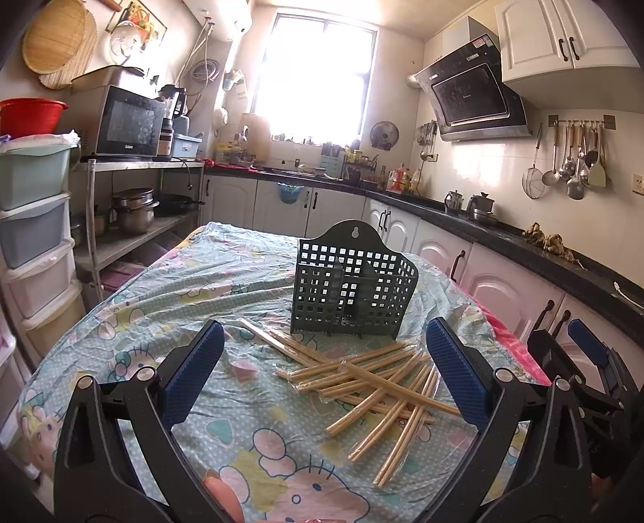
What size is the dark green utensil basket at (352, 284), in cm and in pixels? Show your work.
Actual size ~ 17.5 cm
Opposite edges: (352, 334), (359, 221)
Size in pixels = sqrt((359 - 352)**2 + (334 - 221)**2) = 113 px
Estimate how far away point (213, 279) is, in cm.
44.3
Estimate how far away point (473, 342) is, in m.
0.37
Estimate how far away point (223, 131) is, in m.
1.97
